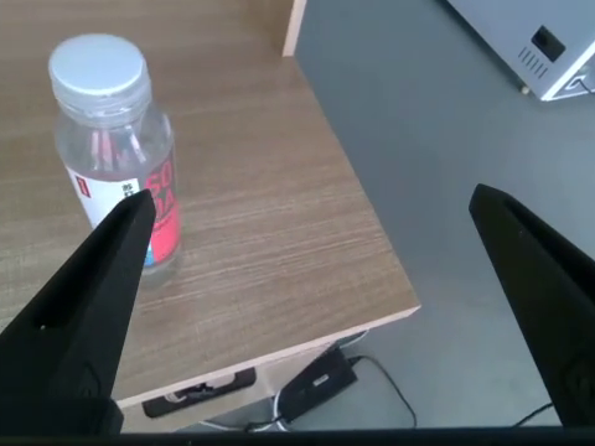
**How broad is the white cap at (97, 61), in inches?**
roughly 1.5in

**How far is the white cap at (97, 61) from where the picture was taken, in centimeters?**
The depth is 16.8cm.

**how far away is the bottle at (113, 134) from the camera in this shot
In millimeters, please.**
Somewhere near 179mm.

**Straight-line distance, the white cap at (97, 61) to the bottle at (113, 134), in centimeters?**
Straight line: 3.1cm.

